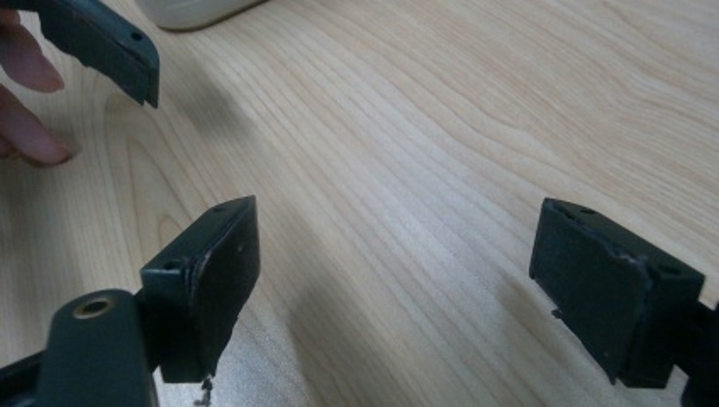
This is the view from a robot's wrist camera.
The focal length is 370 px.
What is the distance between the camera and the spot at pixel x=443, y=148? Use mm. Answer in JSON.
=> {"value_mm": 142}
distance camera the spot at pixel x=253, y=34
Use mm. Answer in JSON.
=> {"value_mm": 199}
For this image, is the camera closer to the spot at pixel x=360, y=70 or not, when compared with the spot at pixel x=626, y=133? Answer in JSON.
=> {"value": false}
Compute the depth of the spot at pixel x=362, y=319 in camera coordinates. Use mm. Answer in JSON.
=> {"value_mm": 109}
